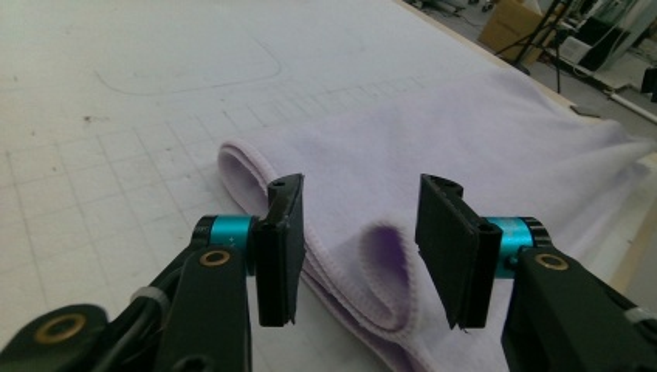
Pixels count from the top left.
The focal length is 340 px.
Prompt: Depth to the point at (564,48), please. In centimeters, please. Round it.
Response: 281 centimeters

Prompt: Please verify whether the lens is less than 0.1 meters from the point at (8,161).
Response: No

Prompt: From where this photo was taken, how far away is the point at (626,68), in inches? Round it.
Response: 124 inches

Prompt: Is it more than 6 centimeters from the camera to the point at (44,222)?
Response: Yes

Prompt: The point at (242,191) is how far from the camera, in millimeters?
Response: 187 millimeters

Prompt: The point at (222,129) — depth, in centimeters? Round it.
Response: 23 centimeters

